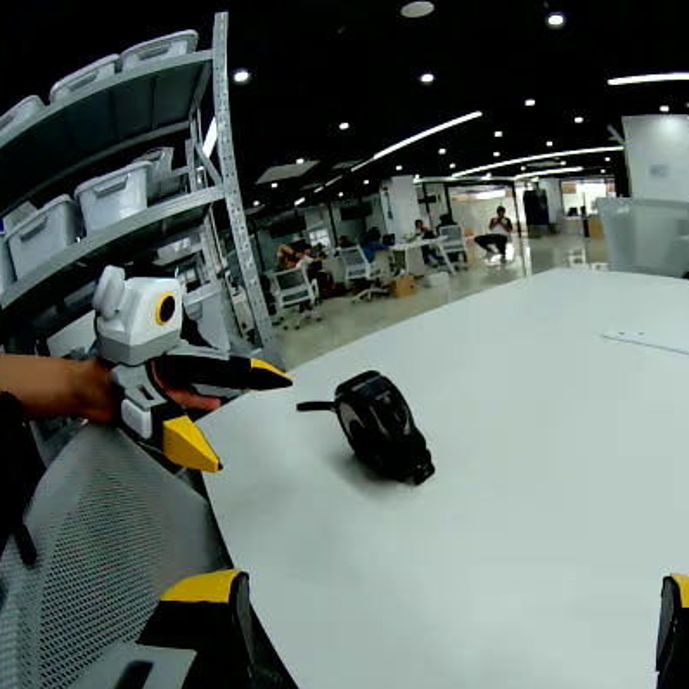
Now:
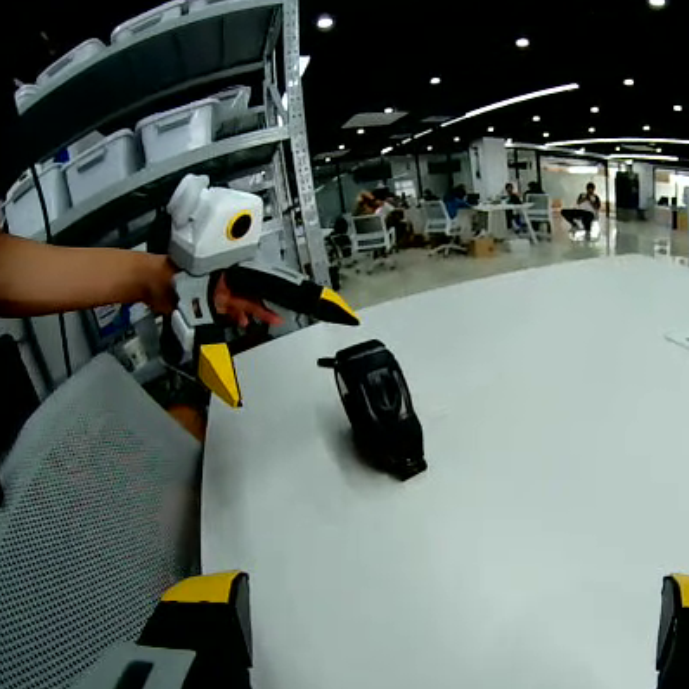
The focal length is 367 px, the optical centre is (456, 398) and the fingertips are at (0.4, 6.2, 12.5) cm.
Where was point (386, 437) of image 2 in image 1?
[397, 449]
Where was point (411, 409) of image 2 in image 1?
[412, 424]
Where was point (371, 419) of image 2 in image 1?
[383, 436]
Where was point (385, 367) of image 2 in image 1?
[387, 391]
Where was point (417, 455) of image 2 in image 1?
[426, 460]
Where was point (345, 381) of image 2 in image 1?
[353, 408]
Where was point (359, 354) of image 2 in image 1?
[360, 383]
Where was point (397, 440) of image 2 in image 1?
[406, 451]
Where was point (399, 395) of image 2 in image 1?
[404, 412]
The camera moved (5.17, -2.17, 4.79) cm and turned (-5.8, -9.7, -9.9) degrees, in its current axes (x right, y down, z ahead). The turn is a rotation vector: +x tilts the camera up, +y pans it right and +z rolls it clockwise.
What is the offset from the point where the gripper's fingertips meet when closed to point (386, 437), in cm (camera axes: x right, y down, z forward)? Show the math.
Match in image 1: (397, 449)
Lens distortion: small
Corrected for the turn = (397, 449) rotated by (5.8, 9.7, 9.9) degrees = (455, 406)
Disparity in x = 455 - 386 = 69 px
Pixels from centre = 455 - 456 = -1 px
Depth = (focal length * move right - pixels from centre * move ahead) / disparity = (367 * 5.17 - (-1) * 4.79) / 69 = (1897.39 - (-4.79)) / 69 = 1902.18 / 69 = 27.6 cm
Right of the camera = (x - centre x) * depth / focal length = (386 - 456) * 27.6 / 367 = -5.3 cm
Down from the camera = (y - centre y) * depth / focal length = (437 - 398) * 27.6 / 367 = 2.9 cm
From the fingertips = (right, down, depth) - fingertips = (-5.3, 2.9, 27.6) - (0.4, 6.2, 12.5) = (-5.7, -3.3, 15.1) cm
Between the fingers? no
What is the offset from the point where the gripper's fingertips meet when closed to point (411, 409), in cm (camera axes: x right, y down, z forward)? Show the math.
Match in image 1: (412, 424)
Lens distortion: small
Corrected for the turn = (412, 424) rotated by (5.8, 9.7, 9.9) degrees = (474, 384)
Disparity in x = 474 - 411 = 63 px
Pixels from centre = 474 - 456 = 18 px
Depth = (focal length * move right - pixels from centre * move ahead) / disparity = (367 * 5.17 - 18 * 4.79) / 63 = (1897.39 - 86.22) / 63 = 1811.17 / 63 = 28.7 cm
Right of the camera = (x - centre x) * depth / focal length = (411 - 456) * 28.7 / 367 = -3.5 cm
Down from the camera = (y - centre y) * depth / focal length = (409 - 398) * 28.7 / 367 = 0.9 cm
From the fingertips = (right, down, depth) - fingertips = (-3.5, 0.9, 28.7) - (0.4, 6.2, 12.5) = (-3.9, -5.3, 16.2) cm
Between the fingers? no
